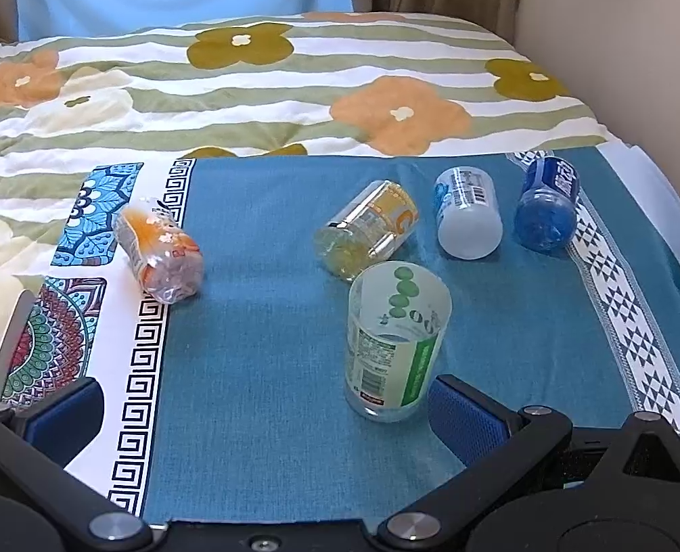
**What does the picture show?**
A black gripper is over a teal patterned cloth holding several clear and coloured plastic containers, with floral striped fabric behind.

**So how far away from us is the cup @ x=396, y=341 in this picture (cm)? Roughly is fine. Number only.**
29

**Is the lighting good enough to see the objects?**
Yes, the scene is lit well enough to see the objects clearly.

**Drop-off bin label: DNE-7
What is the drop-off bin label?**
DNE-7

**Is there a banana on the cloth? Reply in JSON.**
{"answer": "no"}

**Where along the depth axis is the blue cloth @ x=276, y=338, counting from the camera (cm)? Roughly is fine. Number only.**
41

